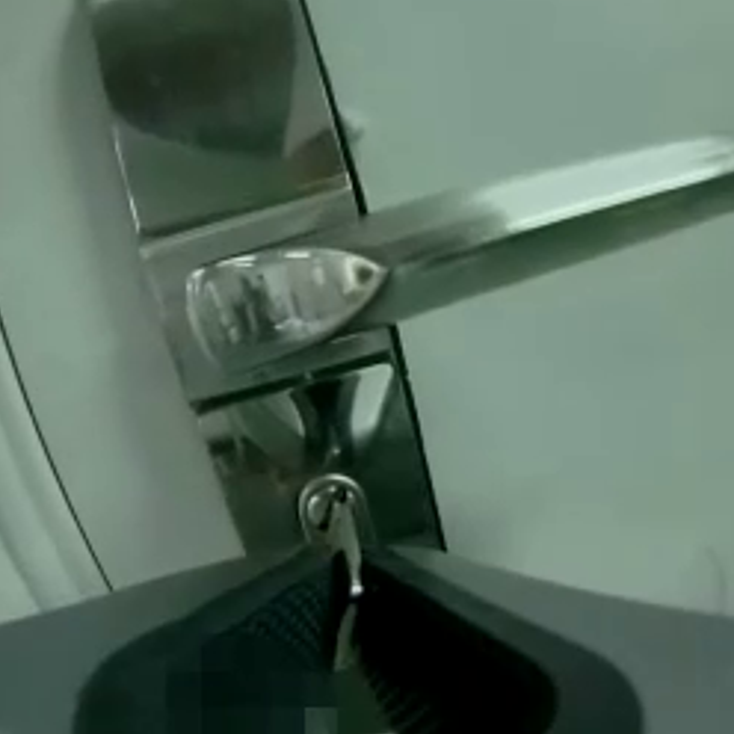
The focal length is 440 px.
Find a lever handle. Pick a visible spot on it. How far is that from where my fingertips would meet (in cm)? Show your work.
Where the fingertips would meet: at (354, 517), depth ≈ 11.0 cm
Lever handle: at (430, 253), depth ≈ 13.9 cm
Ahead = object depth - fingertip depth = 13.9 - 11.0 = 2.9 cm
Right of the fingertips ≈ 2.6 cm
Down from the fingertips ≈ -7.2 cm
Straight-line distance = sqrt(ahead^2 + right^2 + down^2) = sqrt(2.9^2 + 2.6^2 + (-7.2)^2) = 8.2 cm
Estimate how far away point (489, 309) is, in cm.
14.2
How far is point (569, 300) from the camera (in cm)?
14.4
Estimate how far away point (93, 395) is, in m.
0.132
